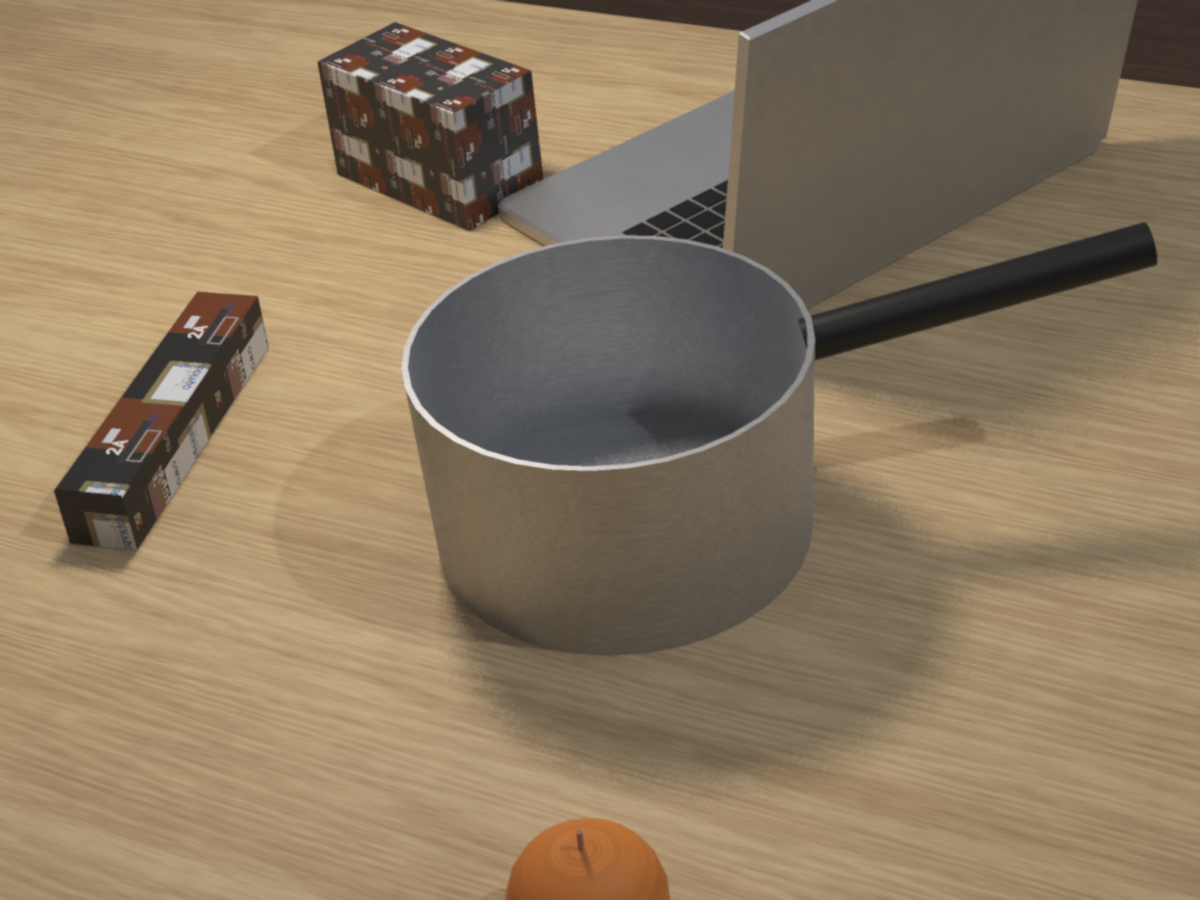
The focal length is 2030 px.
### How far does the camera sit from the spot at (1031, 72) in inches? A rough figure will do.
around 48 in

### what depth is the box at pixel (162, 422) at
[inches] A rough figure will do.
around 43 in

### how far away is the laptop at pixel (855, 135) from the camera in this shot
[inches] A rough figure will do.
around 45 in

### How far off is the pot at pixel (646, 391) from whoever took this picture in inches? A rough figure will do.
around 44 in

